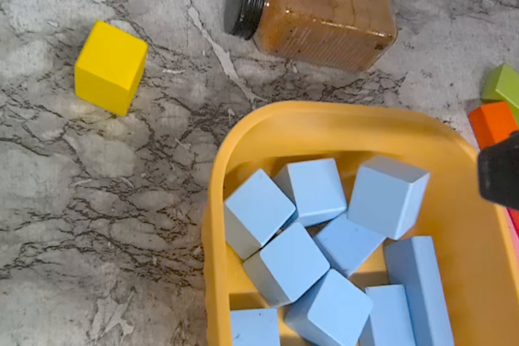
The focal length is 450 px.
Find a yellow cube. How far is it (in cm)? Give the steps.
Position in the image: (109, 64)
Endpoints: (94, 103), (125, 33)
Span in pixels = sqrt((125 - 94)**2 + (103 - 33)**2) = 77 px
Actual span ~ 3.9 cm
Distance = focal length * actual span / span in pixels = 450 * 3.9 / 77 = 22.8 cm
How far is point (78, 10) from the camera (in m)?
0.27
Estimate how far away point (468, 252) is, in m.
0.25
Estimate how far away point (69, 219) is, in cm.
23.2
